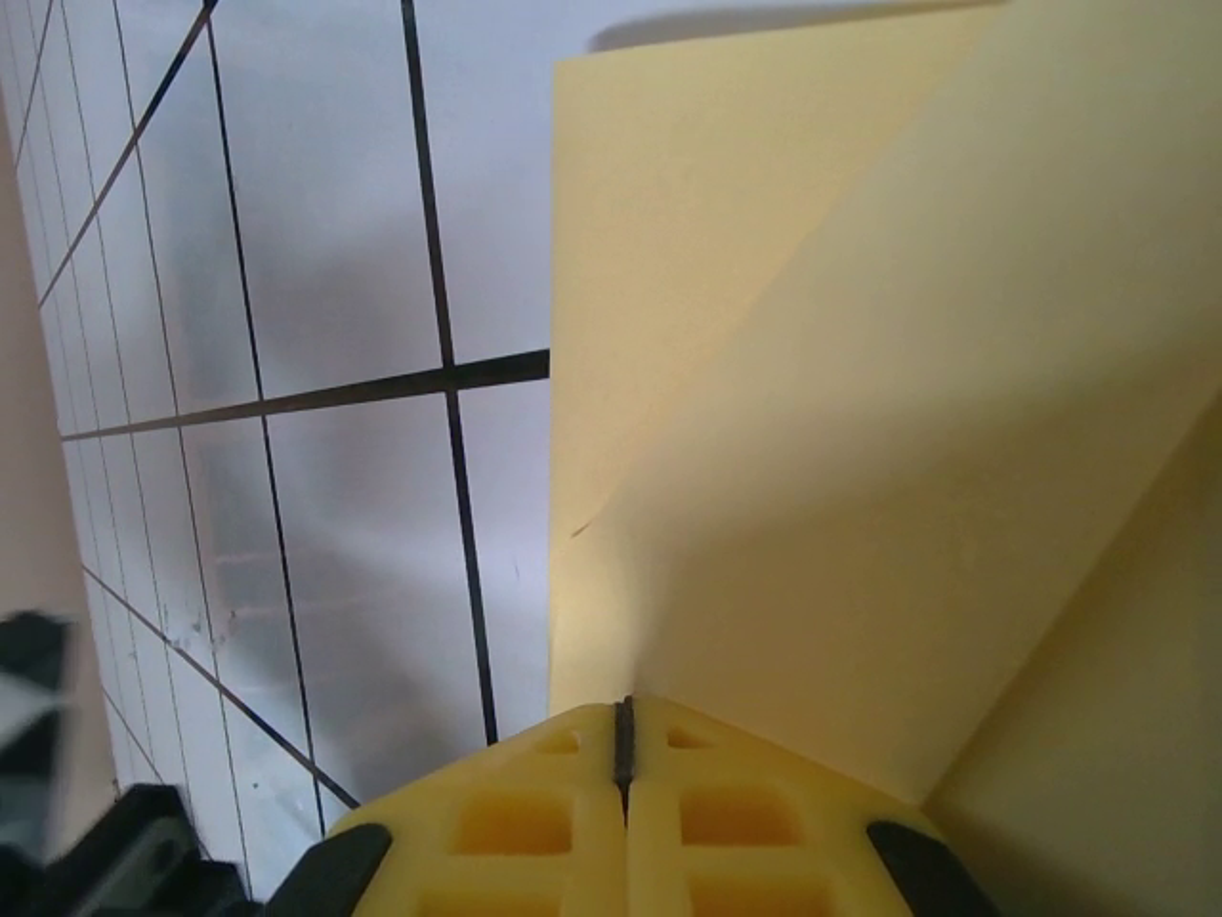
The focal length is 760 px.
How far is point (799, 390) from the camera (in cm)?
7.2
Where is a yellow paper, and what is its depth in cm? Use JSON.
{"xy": [846, 476], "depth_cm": 6.9}
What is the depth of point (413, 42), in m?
0.117
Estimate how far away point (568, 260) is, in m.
0.091
